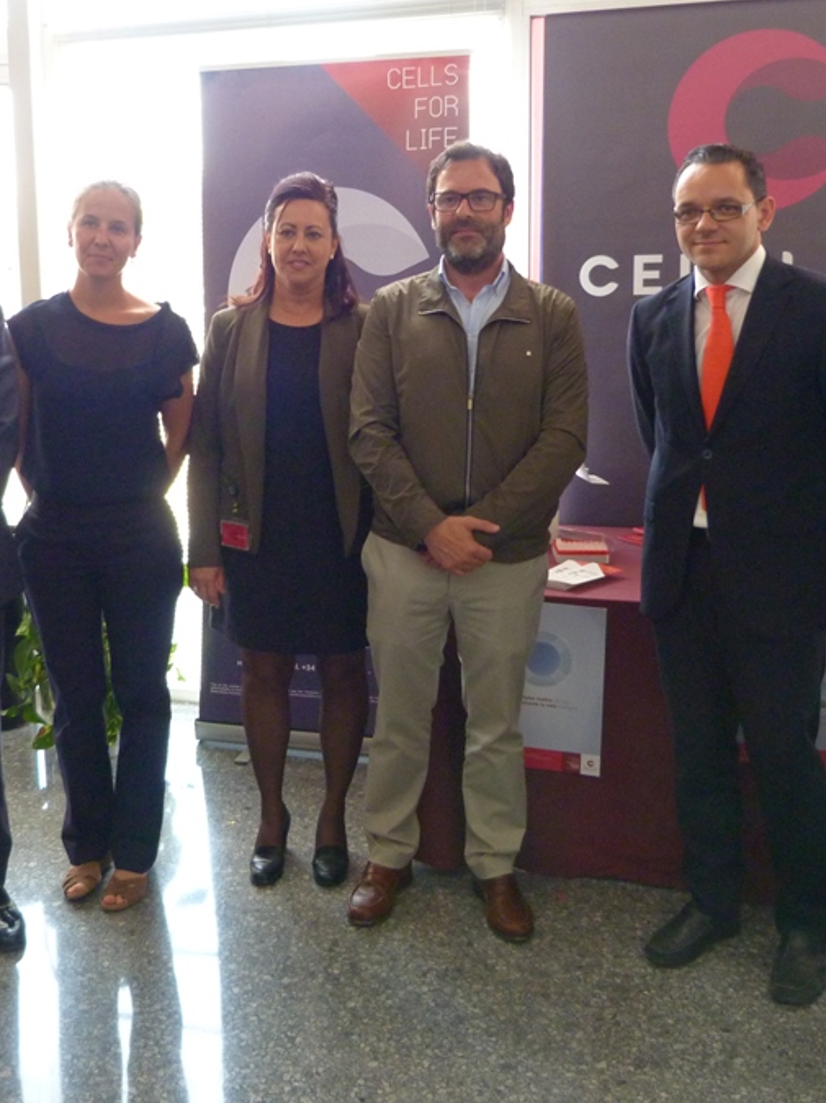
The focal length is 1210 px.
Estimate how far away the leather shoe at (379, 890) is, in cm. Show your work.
Opposite edges: (349, 923), (409, 865)
Physical size across the line of sight ≈ 19.8 cm
Size in pixels = √((409 - 349)² + (923 - 865)²) = 83 px
Distance = focal length · physical size / size in pixels = 1210 · 19.8 / 83 = 288.7 cm
